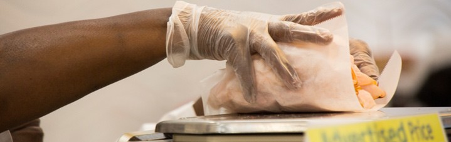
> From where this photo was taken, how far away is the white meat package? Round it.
Approx. 103 centimeters
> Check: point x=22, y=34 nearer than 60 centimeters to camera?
No
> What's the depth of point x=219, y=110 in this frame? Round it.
Approx. 113 centimeters
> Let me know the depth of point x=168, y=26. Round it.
Approx. 112 centimeters
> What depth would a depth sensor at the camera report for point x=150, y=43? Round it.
Approx. 112 centimeters
